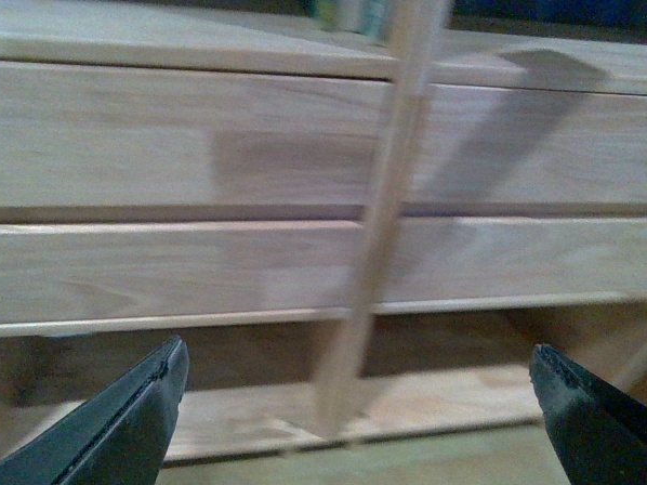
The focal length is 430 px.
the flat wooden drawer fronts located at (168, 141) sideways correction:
left: 14 cm
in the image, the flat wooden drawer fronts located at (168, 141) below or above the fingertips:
above
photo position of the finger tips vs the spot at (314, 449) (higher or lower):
higher
